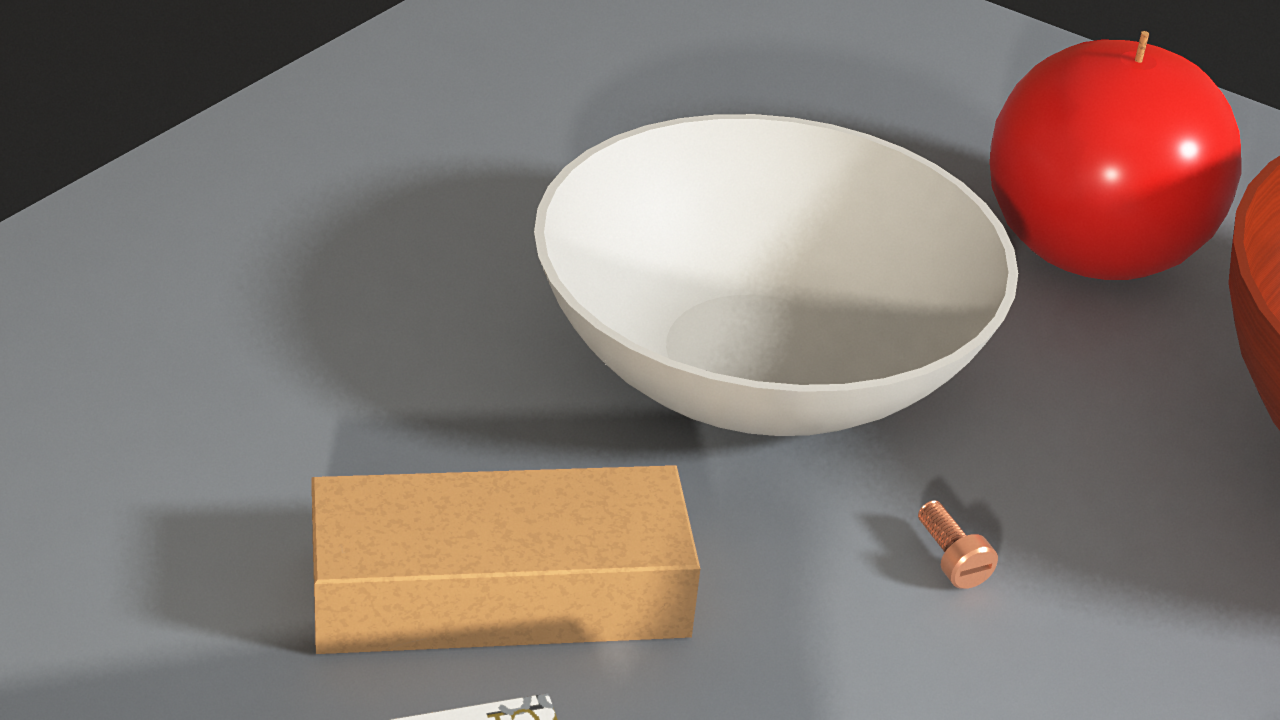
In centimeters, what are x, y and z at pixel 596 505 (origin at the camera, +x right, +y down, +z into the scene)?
(-1.2, 4.0, 59.4)

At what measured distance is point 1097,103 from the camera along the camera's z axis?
701mm

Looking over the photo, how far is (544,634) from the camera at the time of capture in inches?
23.03

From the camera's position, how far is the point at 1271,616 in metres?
0.619

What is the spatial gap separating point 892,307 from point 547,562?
0.184 m

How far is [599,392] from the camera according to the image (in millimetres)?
677

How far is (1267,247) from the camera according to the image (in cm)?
68.5

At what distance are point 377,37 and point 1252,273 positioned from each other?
1.144ft

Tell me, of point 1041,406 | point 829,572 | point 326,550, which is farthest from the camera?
point 1041,406

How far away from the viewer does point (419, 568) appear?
1.866ft

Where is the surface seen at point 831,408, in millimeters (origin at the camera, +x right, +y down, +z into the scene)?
(54, 14, 619)

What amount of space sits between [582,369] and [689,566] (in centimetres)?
12.3

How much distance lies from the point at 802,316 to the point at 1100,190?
0.340ft

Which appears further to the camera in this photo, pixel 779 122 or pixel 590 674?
pixel 779 122

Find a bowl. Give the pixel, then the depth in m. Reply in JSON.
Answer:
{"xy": [773, 270], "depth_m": 0.725}

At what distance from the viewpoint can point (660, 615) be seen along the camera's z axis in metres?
0.587

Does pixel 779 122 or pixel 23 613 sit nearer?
pixel 23 613

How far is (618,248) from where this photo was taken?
27.81 inches
